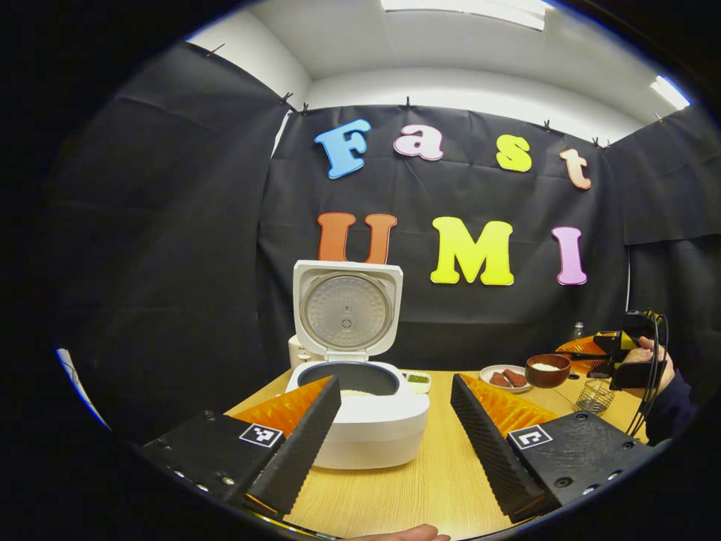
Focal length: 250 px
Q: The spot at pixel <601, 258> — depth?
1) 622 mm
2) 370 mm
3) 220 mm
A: 1)
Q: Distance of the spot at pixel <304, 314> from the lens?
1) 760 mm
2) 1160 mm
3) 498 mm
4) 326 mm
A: 3)
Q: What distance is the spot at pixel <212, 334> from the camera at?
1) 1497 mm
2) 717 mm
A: 2)
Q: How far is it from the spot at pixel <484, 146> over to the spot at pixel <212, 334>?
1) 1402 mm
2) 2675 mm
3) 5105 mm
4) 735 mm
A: 1)
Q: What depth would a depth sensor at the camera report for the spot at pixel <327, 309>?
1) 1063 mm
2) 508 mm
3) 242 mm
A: 2)
